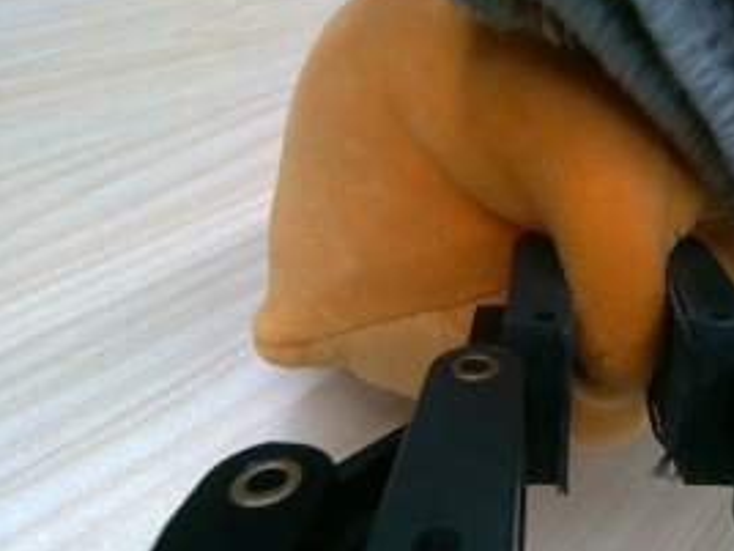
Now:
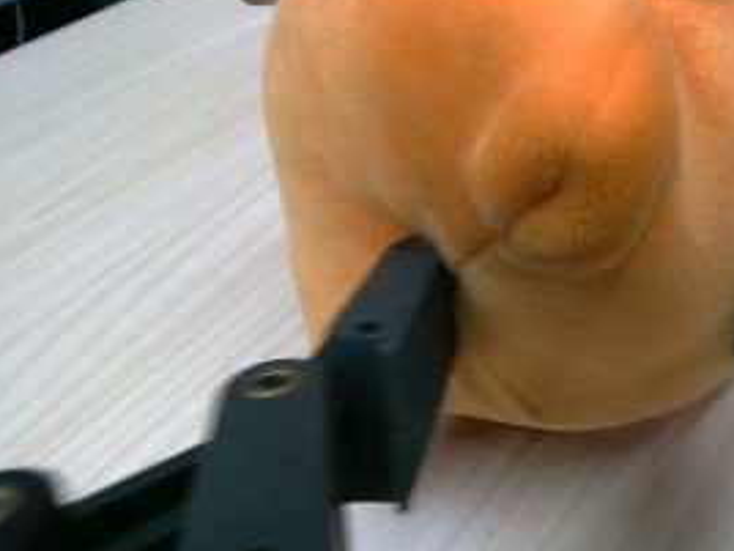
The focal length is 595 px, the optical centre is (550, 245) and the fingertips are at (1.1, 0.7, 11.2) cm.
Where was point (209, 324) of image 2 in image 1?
[139, 244]
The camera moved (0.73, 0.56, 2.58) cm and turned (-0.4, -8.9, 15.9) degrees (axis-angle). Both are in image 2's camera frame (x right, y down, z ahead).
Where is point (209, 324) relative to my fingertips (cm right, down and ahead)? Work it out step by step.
Match in image 1: (139, 244)
Lens distortion: small
Corrected for the turn = (139, 244) rotated by (0.4, 8.9, -15.9) degrees = (275, 331)
Parallax in x = 275 - 209 = 66 px
Pixels from centre = 275 - 550 = -275 px
Depth = (focal length × move right - pixels from centre × move ahead) / parallax = (595 × 0.73 - (-275) × 2.58) / 66 = (434.35 - (-709.5)) / 66 = 1143.85 / 66 = 17.3 cm
Right of the camera = (x - centre x) × depth / focal length = (209 - 550) × 17.3 / 595 = -9.9 cm
Down from the camera = (y - centre y) × depth / focal length = (324 - 245) × 17.3 / 595 = 2.3 cm
Offset = (right, down, depth) - fingertips = (-9.9, 2.3, 17.3) - (1.1, 0.7, 11.2) = (-11.0, 1.6, 6.1) cm
If I closed now, would that point be between the fingertips? no
